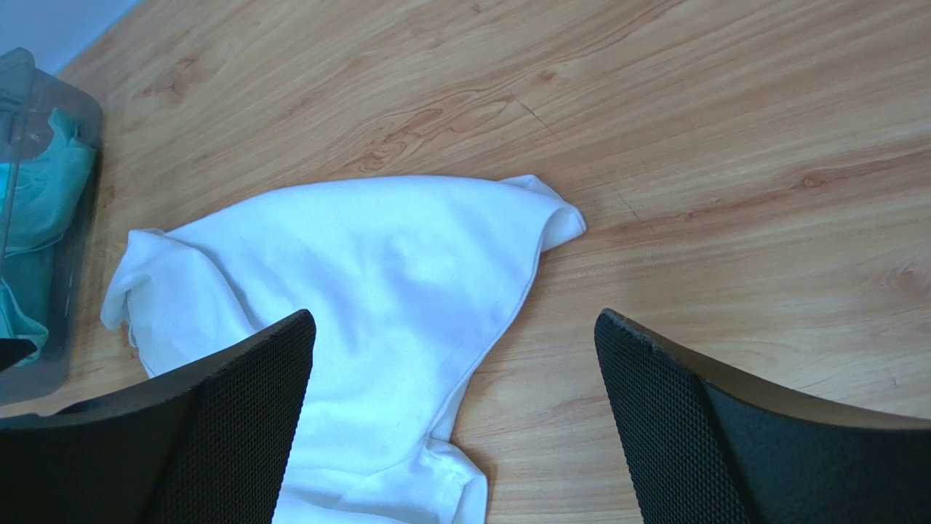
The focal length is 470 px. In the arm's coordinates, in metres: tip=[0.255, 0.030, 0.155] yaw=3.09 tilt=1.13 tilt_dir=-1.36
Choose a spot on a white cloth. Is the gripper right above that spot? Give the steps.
White cloth: pixel (402, 253)
Where the gripper would land: (579, 327)
Gap right in the picture ≈ -0.118 m
Gap up in the picture ≈ 0.054 m
Picture right, in the arm's axes = (cos(yaw), sin(yaw)) = (cos(3.09), sin(3.09)) = (-0.999, 0.052)
Picture up, in the arm's axes = (-sin(yaw), cos(yaw)) = (-0.052, -0.999)
Move = gap right · picture right + gap up · picture up = -0.118 · (-0.999, 0.052) + 0.054 · (-0.052, -0.999) = (0.115, -0.060) m
Goal = tip + move = (0.255, 0.030) + (0.115, -0.060) = (0.370, -0.030) m
Length of the move = √(0.115² + (-0.060)²) = 0.130 m
Lined up (within 0.02 m)? 0.130 ≥ 0.02, so no
